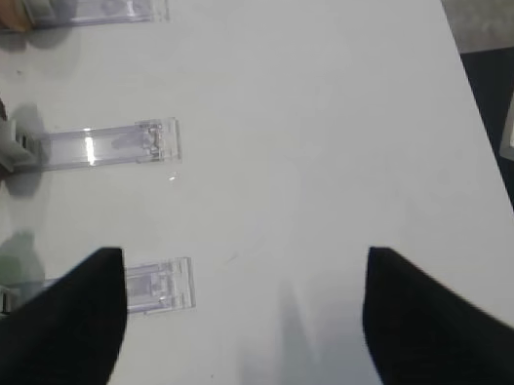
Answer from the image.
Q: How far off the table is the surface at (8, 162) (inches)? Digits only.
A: 0.7
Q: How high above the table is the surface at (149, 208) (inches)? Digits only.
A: 0.0
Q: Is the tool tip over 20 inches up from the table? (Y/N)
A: N
